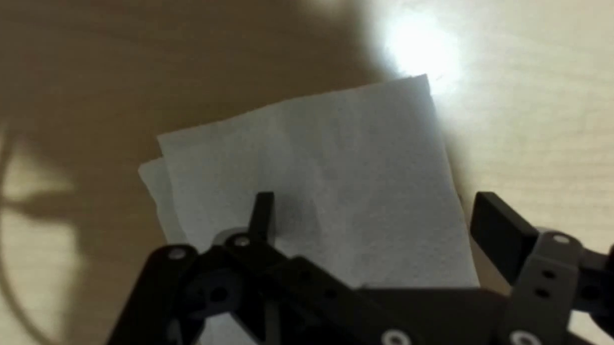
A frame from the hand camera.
distance from camera to the spot at x=313, y=194? Tell me briefly. About 17.4 cm from the camera.
Depth of the tissue near x=325, y=165 from the viewer? Tell me briefly. 17.5 cm from the camera.
How far does the camera sit from the spot at x=46, y=283? Tell me briefly. About 18.2 cm.
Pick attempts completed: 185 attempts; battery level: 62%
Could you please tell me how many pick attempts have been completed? 185 attempts
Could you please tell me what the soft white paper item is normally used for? It is normally used for wiping hands, faces or small spills.
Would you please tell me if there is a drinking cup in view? No, there isn't.
Is the spot at x=509, y=322 more remote from the camera than the spot at x=539, y=91? Answer yes or no. no
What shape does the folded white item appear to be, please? It appears to be roughly square or rectangular, though part of it is hidden.
